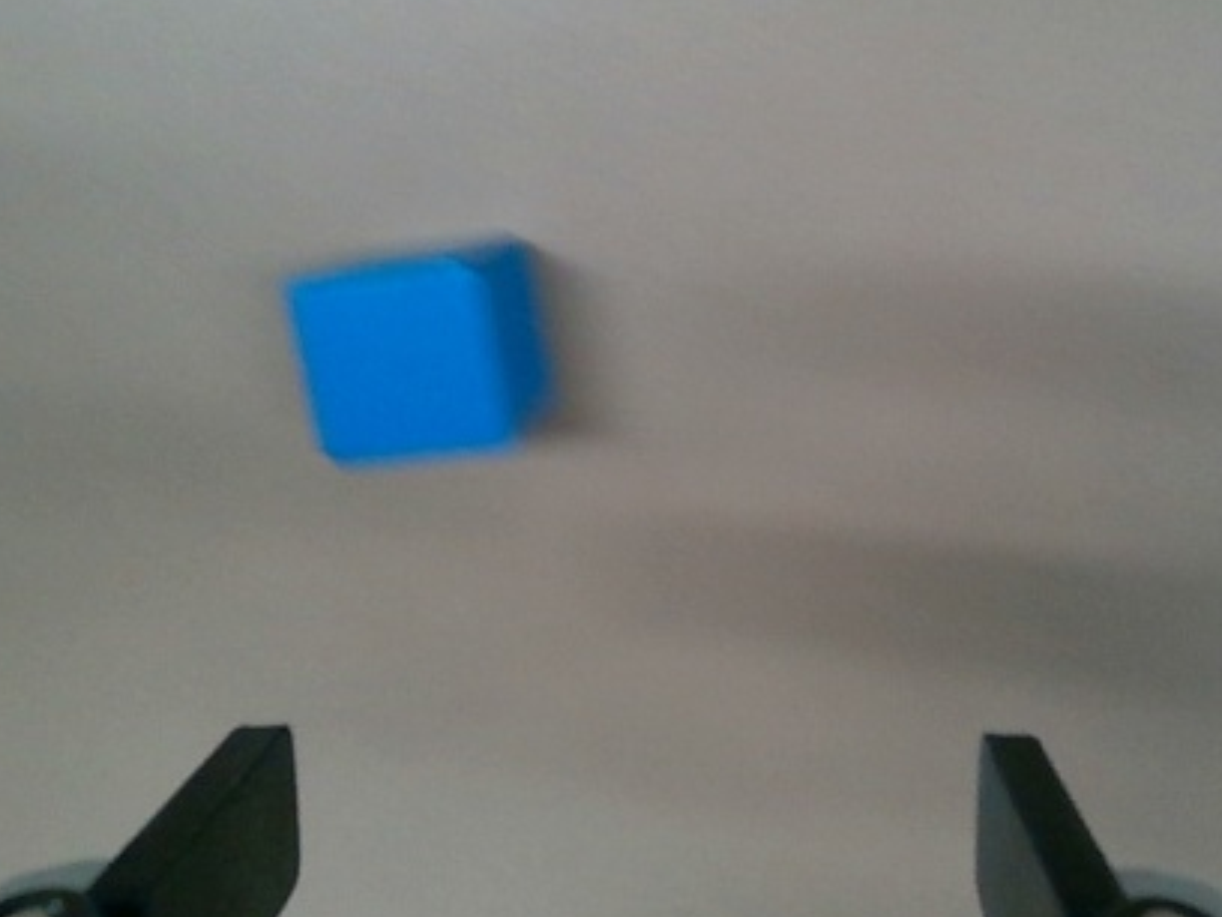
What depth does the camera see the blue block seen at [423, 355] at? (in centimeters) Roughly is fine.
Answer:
approximately 29 centimeters
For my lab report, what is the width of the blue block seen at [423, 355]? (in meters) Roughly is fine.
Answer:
approximately 0.07 meters
